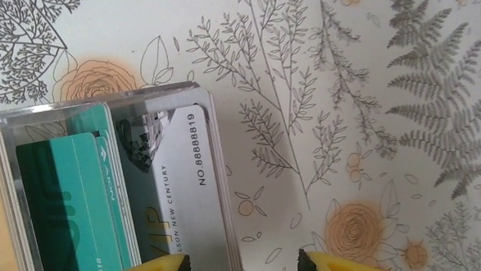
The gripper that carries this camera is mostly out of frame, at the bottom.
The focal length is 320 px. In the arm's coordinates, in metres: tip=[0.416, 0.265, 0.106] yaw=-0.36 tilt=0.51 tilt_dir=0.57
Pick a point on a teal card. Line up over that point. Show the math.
Teal card: at (61, 171)
Spot straight below the gripper: (226, 245)
Gap right in the image ~ -0.057 m
Gap up in the image ~ 0.027 m
Image right, in the arm's axes = (cos(yaw), sin(yaw)) = (cos(-0.36), sin(-0.36)) = (0.936, -0.352)
Image up, in the arm's axes = (-sin(yaw), cos(yaw)) = (0.352, 0.936)
Move = gap right * image right + gap up * image up = -0.057 * (0.936, -0.352) + 0.027 * (0.352, 0.936) = (-0.044, 0.045) m
New position = tip + move = (0.416, 0.265) + (-0.044, 0.045) = (0.372, 0.310) m
Distance to move = sqrt((-0.044)**2 + 0.045**2) = 0.063 m
Already lined up (within 0.02 m)? 0.063 >= 0.02, so no
